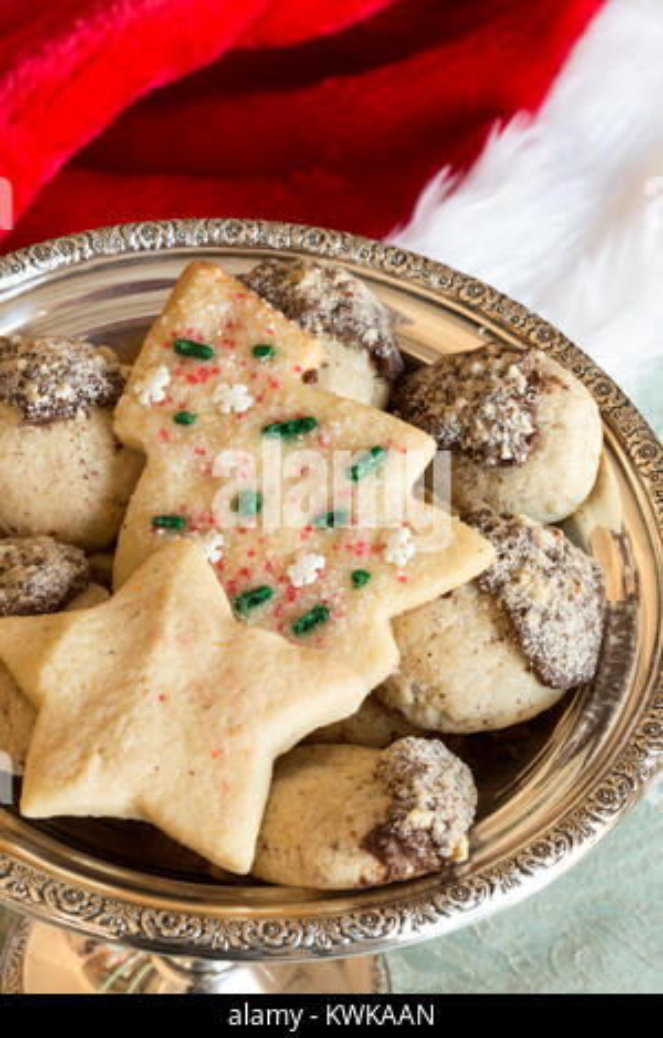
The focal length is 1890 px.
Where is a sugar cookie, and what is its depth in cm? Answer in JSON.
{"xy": [239, 511], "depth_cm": 35.2}
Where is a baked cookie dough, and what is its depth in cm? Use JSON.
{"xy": [502, 634], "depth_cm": 35.4}
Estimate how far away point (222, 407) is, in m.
0.360
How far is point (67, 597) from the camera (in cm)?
35.2
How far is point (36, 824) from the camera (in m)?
0.334
